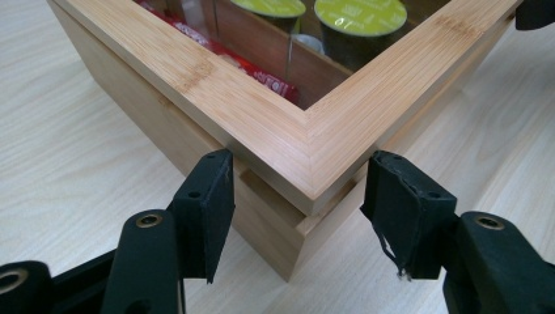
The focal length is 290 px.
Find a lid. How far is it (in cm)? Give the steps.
Location: (368, 17)
Opposite edges: (320, 18), (406, 18)
Span in the image = 406 - 320 = 86 px
Real span ≈ 5.1 cm
Depth = focal length · real span / span in the image = 290 · 5.1 / 86 = 17.2 cm
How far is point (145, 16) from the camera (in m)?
0.132
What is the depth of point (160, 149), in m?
0.199
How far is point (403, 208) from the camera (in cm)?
7.5
